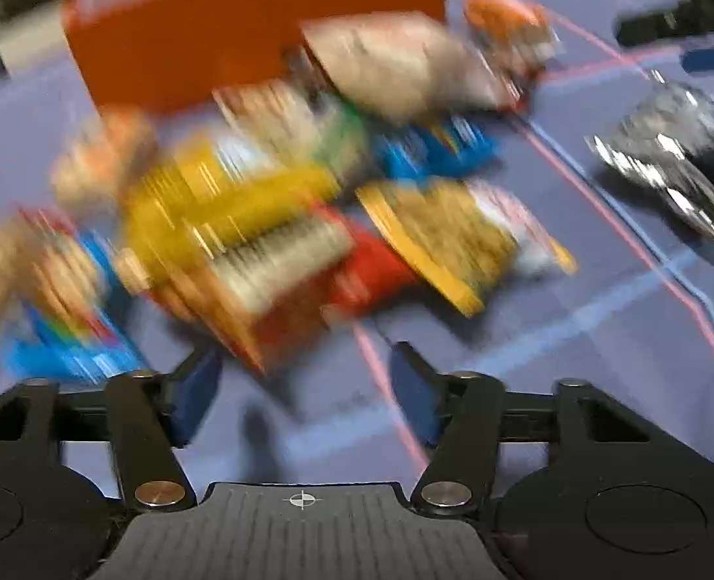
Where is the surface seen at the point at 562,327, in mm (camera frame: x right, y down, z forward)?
(89, 18, 198)

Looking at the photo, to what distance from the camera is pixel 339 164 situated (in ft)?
0.78

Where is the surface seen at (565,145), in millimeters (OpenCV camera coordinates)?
(131, -85, 272)

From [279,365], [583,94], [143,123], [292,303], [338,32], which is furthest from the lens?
[583,94]

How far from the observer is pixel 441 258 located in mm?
185

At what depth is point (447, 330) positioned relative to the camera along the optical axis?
0.666 feet

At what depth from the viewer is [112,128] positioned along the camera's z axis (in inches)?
10.34

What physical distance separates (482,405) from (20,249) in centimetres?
26.2

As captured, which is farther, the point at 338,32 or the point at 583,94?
the point at 583,94

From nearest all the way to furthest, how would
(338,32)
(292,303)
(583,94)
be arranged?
(292,303) → (338,32) → (583,94)

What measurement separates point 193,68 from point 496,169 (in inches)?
8.43

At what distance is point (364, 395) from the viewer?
188 millimetres

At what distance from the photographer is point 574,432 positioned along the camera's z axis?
3.11 inches

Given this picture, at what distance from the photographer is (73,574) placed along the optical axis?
0.141 feet

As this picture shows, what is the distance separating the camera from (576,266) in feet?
0.71

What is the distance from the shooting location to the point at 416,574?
51mm

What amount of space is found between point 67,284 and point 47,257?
0.03 m

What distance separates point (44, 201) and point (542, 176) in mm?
320

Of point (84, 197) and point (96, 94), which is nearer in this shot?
point (84, 197)

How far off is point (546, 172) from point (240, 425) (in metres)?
0.21

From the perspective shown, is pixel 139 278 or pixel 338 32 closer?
pixel 139 278

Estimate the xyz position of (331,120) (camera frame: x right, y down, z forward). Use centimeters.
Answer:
(-1.2, -9.0, 24.8)

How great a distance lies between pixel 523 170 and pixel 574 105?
92 millimetres
